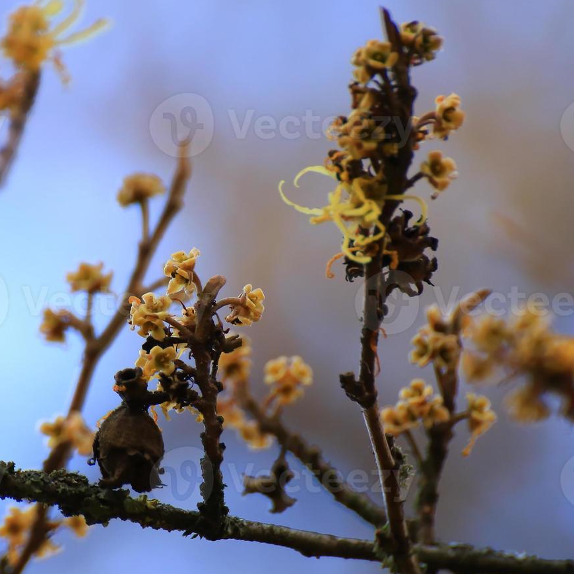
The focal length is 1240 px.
[request] Hey, which is nearer the camera, the flower cluster located at (381, 148) or the branch located at (314, 462)?
(a) the flower cluster (b) the branch
[reply] a
[request] What distance is there between the brown seed capsule located at (129, 439) and the yellow witch hazel flower located at (351, 210)?
(a) 40 mm (b) 169 mm (c) 82 mm
[reply] a
[request] Is the width of the flower cluster located at (381, 148) above 40 mm?
(a) No (b) Yes
[reply] a
[request] open gripper how much for the brown seed capsule located at (129, 439)? Give it in mm.
[reply] 8 mm.
[request] Would you mind estimating how wide the branch located at (314, 462) is? Give it in mm.
[reply] 3 mm.
[request] How far does the camera sit from the brown seed capsule located at (129, 439)?
(a) 156 mm (b) 91 mm
[reply] a
